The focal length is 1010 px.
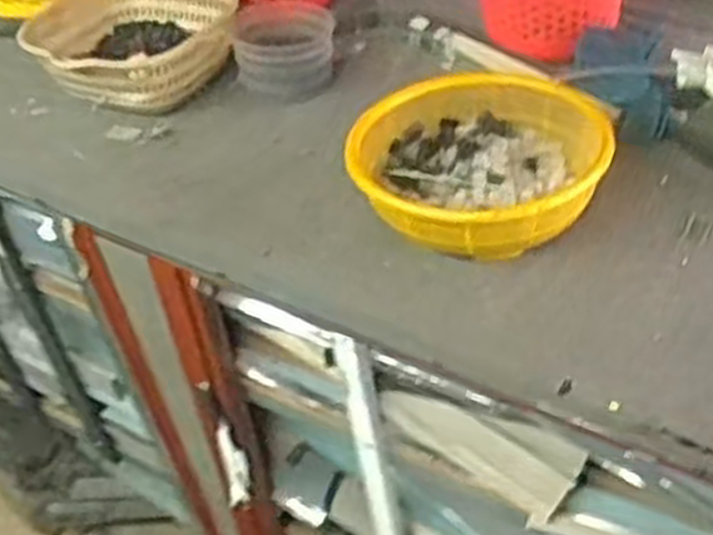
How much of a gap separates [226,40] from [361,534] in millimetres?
607

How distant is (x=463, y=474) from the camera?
1.010m

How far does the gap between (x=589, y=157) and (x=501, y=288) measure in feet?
0.536

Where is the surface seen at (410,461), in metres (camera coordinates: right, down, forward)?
(0.058, 0.208, 1.070)

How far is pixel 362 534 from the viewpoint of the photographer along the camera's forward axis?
1267mm

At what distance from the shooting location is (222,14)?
3.989ft

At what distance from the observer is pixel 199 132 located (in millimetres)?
1124

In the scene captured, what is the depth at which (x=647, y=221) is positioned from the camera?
0.903 metres

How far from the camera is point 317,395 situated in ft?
3.623

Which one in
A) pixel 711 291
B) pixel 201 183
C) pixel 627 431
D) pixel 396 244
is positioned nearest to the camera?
pixel 627 431

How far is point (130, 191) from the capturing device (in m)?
1.046

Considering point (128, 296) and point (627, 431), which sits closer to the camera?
point (627, 431)

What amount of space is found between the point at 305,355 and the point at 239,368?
0.101m

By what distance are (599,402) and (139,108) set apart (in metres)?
0.611

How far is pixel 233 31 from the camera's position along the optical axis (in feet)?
3.827

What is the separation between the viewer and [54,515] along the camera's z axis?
1845 mm

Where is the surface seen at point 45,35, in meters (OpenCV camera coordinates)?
(-0.339, -0.258, 1.249)

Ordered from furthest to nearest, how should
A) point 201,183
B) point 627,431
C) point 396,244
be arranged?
point 201,183 → point 396,244 → point 627,431

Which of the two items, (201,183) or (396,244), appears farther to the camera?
(201,183)

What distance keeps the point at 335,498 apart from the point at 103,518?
29.05 inches

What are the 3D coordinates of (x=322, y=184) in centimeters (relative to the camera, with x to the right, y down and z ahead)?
(-2.9, -8.1, 104.1)

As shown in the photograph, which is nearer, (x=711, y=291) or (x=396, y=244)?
(x=711, y=291)

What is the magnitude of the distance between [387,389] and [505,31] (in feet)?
1.422
